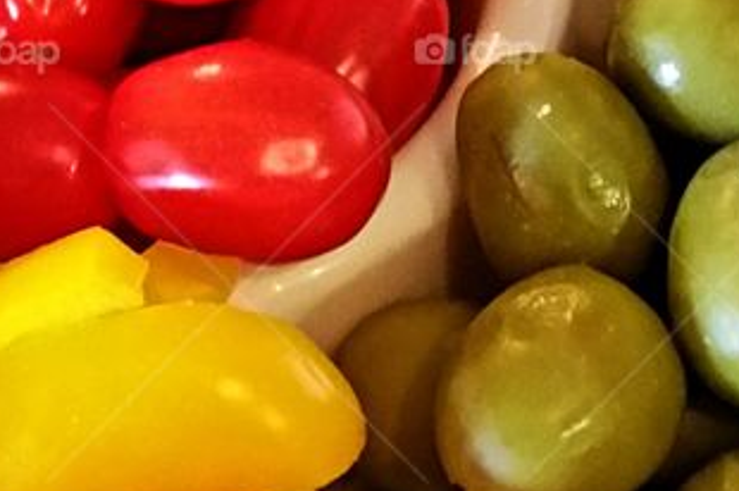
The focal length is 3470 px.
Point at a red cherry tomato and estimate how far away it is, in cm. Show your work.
Position in the image: (244, 153)
Edges: (106, 132), (384, 175)
Size in the image = √((384 - 106)² + (175 - 132)²) = 281 px
True size ≈ 3.2 cm
Distance from the camera = focal length · true size / size in the image = 3470 · 3.2 / 281 = 39.5 cm
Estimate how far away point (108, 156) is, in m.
0.399
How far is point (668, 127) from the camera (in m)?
0.410
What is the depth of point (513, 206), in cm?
40.2
